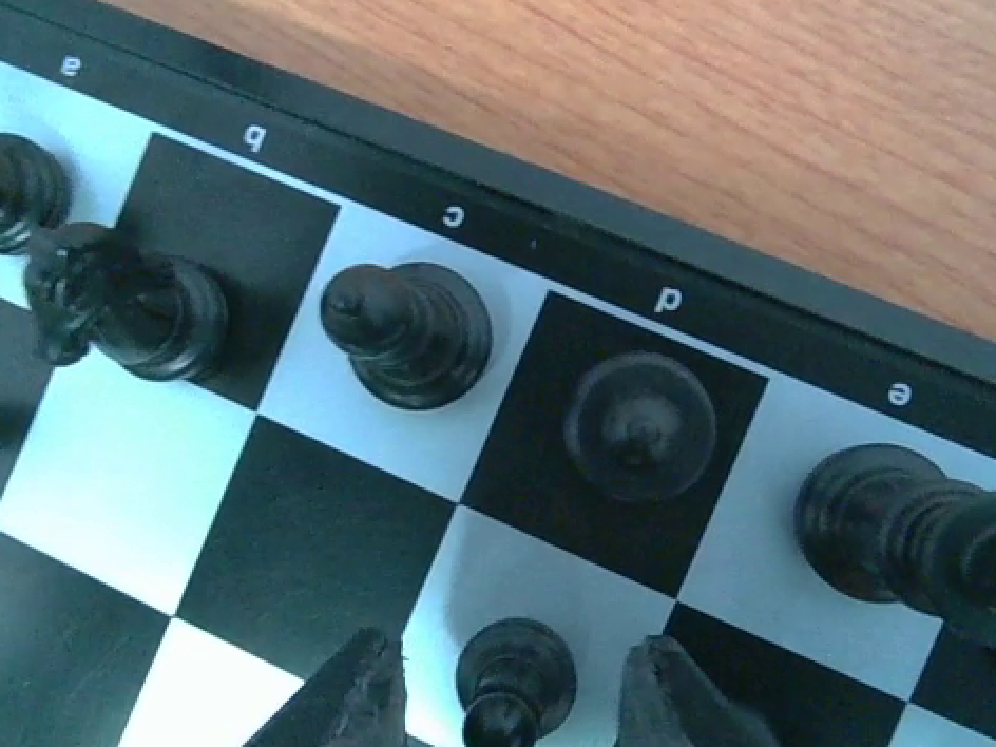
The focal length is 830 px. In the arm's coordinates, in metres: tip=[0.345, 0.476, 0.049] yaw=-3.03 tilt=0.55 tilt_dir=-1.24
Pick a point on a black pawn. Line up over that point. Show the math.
Black pawn: pixel (515, 693)
Going straight down, the gripper lands at: (531, 650)
Offset right in the image ≈ -0.002 m
Offset up in the image ≈ -0.005 m
Image right, in the arm's axes = (cos(yaw), sin(yaw)) = (cos(-3.03), sin(-3.03)) = (-0.994, -0.111)
Image up, in the arm's axes = (-sin(yaw), cos(yaw)) = (0.111, -0.994)
Move = offset right × image right + offset up × image up = -0.002 × (-0.994, -0.111) + (-0.005) × (0.111, -0.994) = (0.001, 0.005) m
New position = tip + move = (0.345, 0.476) + (0.001, 0.005) = (0.346, 0.481) m
Length of the move = √(0.001² + 0.005²) = 0.005 m
Lined up before the move (within 0.02 m)? 0.005 < 0.02, so yes
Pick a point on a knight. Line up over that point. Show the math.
Knight: pixel (131, 307)
Going straight down, the gripper lands at: (531, 650)
Offset right in the image ≈ -0.047 m
Offset up in the image ≈ 0.042 m
Image right, in the arm's axes = (cos(yaw), sin(yaw)) = (cos(-3.03), sin(-3.03)) = (-0.994, -0.111)
Image up, in the arm's axes = (-sin(yaw), cos(yaw)) = (0.111, -0.994)
Move = offset right × image right + offset up × image up = -0.047 × (-0.994, -0.111) + 0.042 × (0.111, -0.994) = (0.051, -0.037) m
New position = tip + move = (0.345, 0.476) + (0.051, -0.037) = (0.396, 0.439) m
Length of the move = √(0.051² + (-0.037)²) = 0.063 m
Lined up before the move (within 0.02 m)? 0.063 ≥ 0.02, so no
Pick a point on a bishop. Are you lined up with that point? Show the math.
Bishop: pixel (406, 332)
Going straight down, the gripper lands at: (531, 650)
Offset right in the image ≈ -0.010 m
Offset up in the image ≈ 0.037 m
Image right, in the arm's axes = (cos(yaw), sin(yaw)) = (cos(-3.03), sin(-3.03)) = (-0.994, -0.111)
Image up, in the arm's axes = (-sin(yaw), cos(yaw)) = (0.111, -0.994)
Move = offset right × image right + offset up × image up = -0.010 × (-0.994, -0.111) + 0.037 × (0.111, -0.994) = (0.014, -0.036) m
New position = tip + move = (0.345, 0.476) + (0.014, -0.036) = (0.359, 0.440) m
Length of the move = √(0.014² + (-0.036)²) = 0.039 m
Lined up (within 0.02 m)? 0.039 ≥ 0.02, so no
